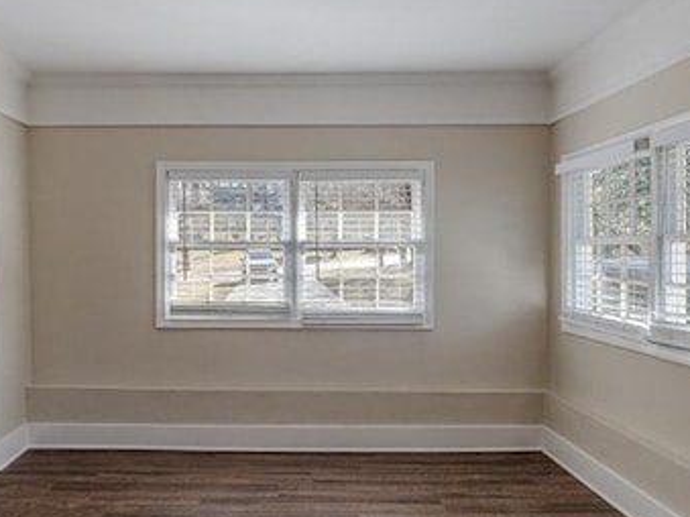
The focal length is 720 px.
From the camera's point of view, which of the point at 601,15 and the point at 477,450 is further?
the point at 477,450

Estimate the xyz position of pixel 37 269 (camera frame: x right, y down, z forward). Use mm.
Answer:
(-2198, 81, 4990)

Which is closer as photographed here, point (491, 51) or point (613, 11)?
point (613, 11)

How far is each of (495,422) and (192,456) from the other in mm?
2136

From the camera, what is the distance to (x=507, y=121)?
16.9 feet

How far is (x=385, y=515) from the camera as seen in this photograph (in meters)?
3.78

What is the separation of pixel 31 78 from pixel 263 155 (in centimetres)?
170

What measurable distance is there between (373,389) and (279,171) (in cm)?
168

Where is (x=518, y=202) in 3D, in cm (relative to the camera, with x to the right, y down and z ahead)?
(121, -39, 518)

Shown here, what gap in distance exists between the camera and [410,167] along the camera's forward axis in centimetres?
514

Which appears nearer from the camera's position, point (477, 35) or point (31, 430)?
point (477, 35)

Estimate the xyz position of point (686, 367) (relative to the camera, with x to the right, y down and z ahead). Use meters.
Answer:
(1.59, 0.51, 3.47)

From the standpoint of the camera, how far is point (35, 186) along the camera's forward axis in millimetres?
5005

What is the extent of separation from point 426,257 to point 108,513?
8.82 feet

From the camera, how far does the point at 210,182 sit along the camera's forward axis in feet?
16.8

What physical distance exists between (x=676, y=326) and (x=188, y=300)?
3.12 metres

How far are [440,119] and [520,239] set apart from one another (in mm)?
1016

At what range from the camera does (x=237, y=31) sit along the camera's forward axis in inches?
156

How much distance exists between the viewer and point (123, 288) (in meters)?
5.02

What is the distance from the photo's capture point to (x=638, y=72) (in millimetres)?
3905

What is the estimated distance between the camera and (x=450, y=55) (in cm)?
457
